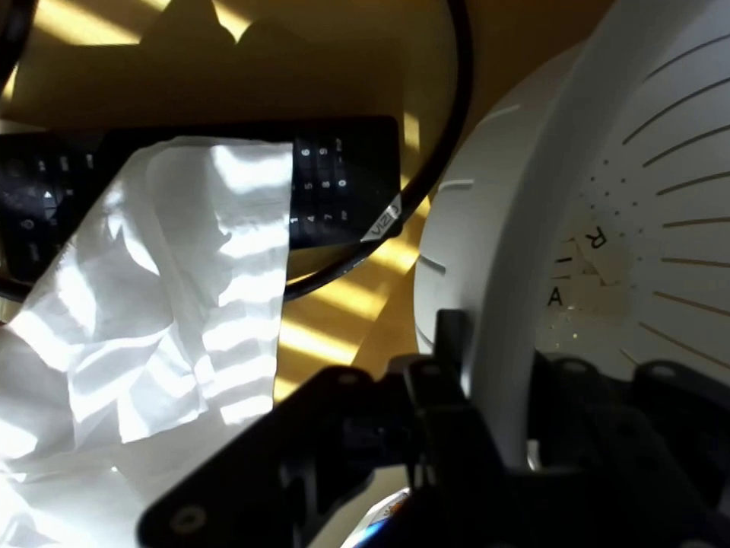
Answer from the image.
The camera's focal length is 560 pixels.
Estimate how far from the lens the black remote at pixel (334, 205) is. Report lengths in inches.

Roughly 9.6 inches.

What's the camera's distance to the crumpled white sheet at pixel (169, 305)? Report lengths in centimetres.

Its depth is about 18.7 centimetres.

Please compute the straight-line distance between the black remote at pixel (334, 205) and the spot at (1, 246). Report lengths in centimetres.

They're about 13.6 centimetres apart.

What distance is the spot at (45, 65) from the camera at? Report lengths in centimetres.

Around 22.1 centimetres.

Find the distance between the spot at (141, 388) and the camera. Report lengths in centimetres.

Looks like 18.8 centimetres.

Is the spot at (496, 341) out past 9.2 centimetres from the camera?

yes

